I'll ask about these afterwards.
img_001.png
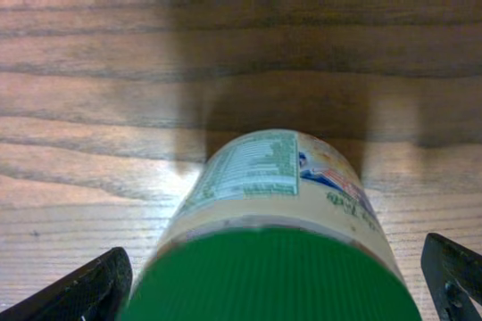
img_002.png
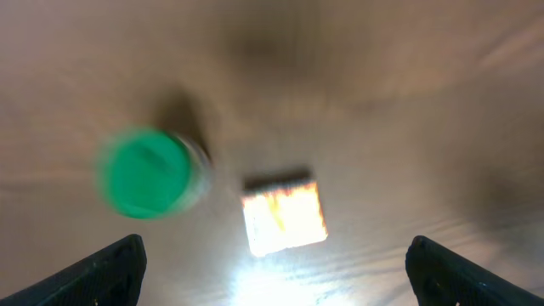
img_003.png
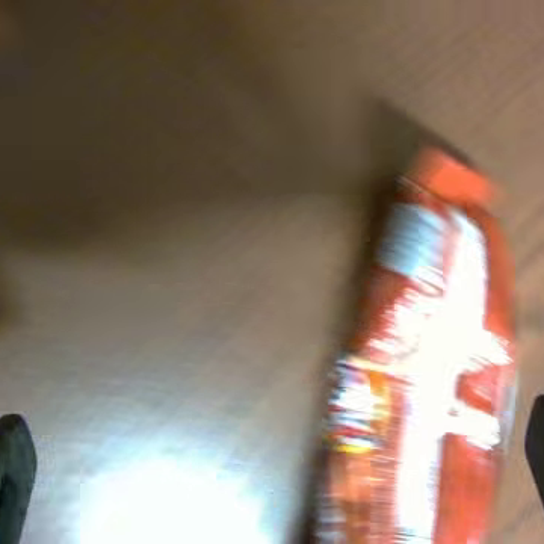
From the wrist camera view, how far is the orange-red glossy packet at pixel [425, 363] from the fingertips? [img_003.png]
0.085 metres.
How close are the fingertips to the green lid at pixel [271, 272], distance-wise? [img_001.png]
0.049 metres.
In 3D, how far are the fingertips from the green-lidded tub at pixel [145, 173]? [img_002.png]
0.142 metres.
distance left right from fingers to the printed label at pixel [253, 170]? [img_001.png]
Left 0.004 metres.
